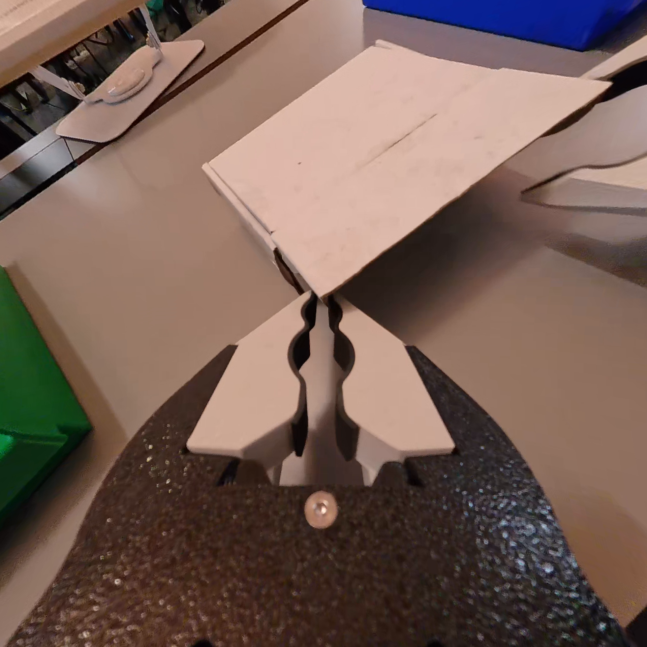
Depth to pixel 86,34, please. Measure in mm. 287 millimetres
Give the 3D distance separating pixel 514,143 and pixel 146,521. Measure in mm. 173 millimetres
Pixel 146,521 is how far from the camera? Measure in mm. 52 millimetres
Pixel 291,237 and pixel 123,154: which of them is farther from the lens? pixel 123,154
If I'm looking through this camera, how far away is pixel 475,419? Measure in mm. 72 millimetres
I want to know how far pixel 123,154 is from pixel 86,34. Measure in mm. 108 millimetres
